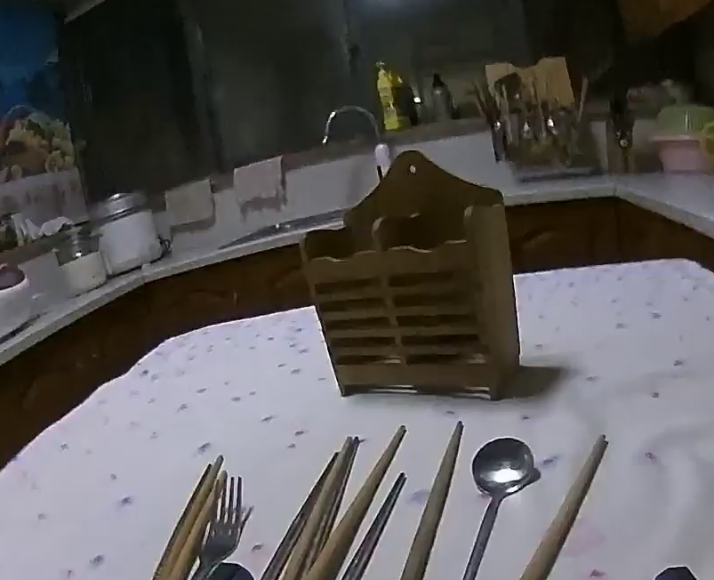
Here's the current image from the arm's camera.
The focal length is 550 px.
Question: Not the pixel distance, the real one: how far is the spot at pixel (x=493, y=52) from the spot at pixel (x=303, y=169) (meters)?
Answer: 0.84

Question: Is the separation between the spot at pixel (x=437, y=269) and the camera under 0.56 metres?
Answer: Yes.

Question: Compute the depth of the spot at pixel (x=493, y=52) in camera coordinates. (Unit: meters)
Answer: 1.94

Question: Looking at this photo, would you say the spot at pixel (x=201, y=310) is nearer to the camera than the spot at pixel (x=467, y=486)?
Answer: No.

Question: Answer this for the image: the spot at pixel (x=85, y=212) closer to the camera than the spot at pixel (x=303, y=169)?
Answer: No.

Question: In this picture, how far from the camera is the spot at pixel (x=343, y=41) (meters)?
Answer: 2.08

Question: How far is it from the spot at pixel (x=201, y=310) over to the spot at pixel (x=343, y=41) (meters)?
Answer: 1.21

